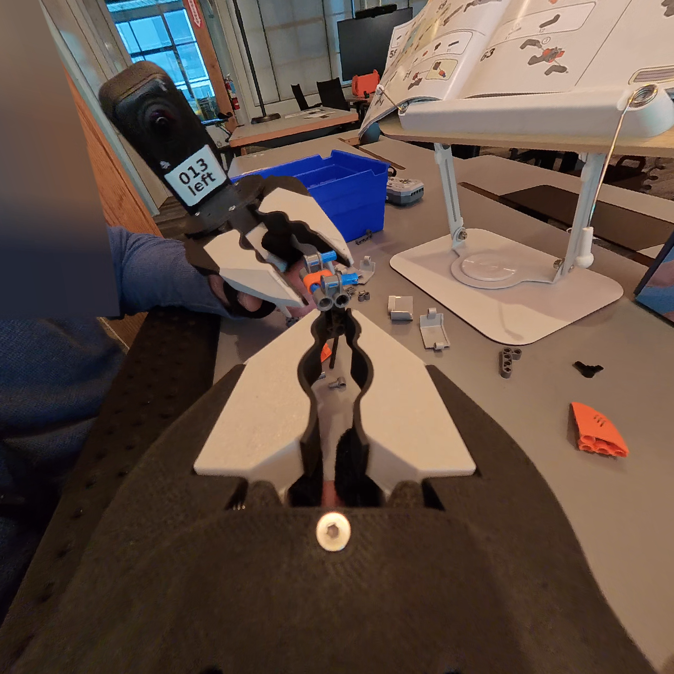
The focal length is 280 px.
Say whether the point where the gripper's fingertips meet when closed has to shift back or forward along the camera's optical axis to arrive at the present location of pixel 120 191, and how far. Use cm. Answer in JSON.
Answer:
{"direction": "forward", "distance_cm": 45.8}

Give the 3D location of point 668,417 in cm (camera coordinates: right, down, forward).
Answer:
(23.6, 5.7, 20.1)

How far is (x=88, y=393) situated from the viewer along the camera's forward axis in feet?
0.89

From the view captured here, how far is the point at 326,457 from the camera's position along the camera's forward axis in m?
0.22

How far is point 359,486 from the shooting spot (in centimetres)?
19.8

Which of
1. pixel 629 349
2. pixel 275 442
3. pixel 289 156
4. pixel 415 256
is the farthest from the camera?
pixel 289 156

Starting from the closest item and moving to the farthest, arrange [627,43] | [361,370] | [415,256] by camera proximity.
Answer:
[361,370] → [627,43] → [415,256]

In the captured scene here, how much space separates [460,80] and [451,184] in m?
0.11

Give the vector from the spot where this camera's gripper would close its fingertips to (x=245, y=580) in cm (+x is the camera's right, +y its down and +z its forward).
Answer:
(-1.5, 5.3, -10.9)

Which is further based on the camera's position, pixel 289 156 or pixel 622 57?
pixel 289 156

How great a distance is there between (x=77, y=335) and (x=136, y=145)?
0.19 meters

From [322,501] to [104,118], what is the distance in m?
4.90

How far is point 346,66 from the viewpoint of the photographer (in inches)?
187.82

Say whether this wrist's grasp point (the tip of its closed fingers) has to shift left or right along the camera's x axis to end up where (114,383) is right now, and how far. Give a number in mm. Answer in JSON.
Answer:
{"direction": "left", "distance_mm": 225}

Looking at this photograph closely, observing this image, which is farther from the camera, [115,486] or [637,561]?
[115,486]

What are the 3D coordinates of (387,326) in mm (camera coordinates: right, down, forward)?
(56, -12, 317)

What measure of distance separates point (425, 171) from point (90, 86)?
463.0cm

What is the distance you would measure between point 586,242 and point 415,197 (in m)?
0.43

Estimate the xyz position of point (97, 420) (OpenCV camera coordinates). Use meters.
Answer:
(-0.216, 0.075, 0.254)

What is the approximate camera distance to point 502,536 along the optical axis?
0.172 feet

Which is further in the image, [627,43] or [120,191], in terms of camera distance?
[120,191]

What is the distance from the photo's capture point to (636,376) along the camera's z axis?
0.745ft

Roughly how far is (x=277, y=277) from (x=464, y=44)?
0.926ft

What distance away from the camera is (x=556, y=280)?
1.026 ft

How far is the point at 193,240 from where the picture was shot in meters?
0.21

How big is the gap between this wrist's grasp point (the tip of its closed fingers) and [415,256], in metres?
0.30

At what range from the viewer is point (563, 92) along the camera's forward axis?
0.19m
